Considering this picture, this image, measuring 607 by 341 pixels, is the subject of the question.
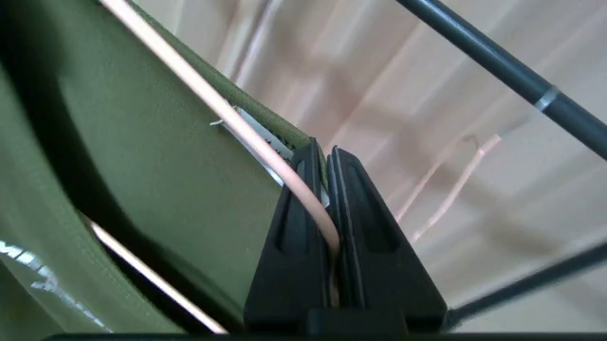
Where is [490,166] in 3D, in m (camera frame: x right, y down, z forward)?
(0.324, -0.009, 0.522)

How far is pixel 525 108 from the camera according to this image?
0.457 meters

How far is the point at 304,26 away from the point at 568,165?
0.478 m

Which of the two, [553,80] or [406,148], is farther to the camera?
[406,148]

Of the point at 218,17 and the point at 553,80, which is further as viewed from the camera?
the point at 218,17

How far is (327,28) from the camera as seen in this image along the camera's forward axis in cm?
50.9

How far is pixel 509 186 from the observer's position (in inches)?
20.59

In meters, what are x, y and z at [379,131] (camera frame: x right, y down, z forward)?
(0.147, -0.076, 0.581)

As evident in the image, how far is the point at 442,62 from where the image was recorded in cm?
47.5

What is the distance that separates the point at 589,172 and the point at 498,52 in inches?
14.29

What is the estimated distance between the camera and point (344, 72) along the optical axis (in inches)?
21.36

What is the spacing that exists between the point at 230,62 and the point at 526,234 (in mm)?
659

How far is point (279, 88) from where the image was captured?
2.015 ft

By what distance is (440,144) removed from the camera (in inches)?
21.36

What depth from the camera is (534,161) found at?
48.6 cm

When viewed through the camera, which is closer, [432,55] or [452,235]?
[432,55]

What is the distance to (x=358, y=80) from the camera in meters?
0.543

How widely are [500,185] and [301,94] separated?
397 mm

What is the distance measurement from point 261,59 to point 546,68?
462mm

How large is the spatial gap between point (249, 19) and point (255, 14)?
0.016 meters

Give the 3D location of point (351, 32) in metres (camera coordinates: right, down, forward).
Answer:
(0.080, -0.228, 0.499)
